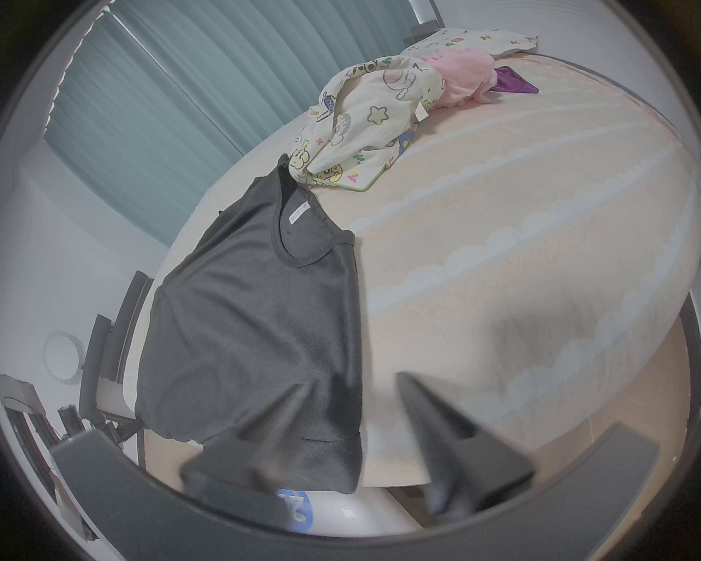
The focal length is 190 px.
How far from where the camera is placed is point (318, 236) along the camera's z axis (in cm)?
17.6

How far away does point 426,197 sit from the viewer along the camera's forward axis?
0.467 ft

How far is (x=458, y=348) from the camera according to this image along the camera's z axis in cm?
8.5

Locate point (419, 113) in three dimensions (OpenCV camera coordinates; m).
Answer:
(0.078, -0.189, 0.163)

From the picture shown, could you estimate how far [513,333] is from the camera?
0.245 ft

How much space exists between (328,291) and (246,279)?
0.116m

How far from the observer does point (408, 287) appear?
114mm

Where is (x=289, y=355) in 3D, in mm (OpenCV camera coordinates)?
(-43, 52, 123)

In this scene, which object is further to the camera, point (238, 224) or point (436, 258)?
point (238, 224)

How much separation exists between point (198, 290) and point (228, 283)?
0.353 ft

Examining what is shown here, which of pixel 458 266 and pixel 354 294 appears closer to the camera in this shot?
pixel 458 266

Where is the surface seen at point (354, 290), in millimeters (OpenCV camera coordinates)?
(3, 7, 129)

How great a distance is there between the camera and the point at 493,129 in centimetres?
14.4

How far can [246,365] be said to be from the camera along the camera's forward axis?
5.35 inches

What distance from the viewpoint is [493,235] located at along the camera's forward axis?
0.101m

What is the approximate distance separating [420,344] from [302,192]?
0.746 ft

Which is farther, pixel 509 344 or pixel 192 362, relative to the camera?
pixel 192 362

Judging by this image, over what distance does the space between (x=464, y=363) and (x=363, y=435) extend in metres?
0.066

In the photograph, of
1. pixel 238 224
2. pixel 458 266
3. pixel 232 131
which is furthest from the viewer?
pixel 232 131

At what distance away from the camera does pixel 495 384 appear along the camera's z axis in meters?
0.069

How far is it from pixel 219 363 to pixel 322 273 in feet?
0.443

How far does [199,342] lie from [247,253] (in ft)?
0.415

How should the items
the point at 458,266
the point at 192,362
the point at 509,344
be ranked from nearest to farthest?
the point at 509,344 → the point at 458,266 → the point at 192,362
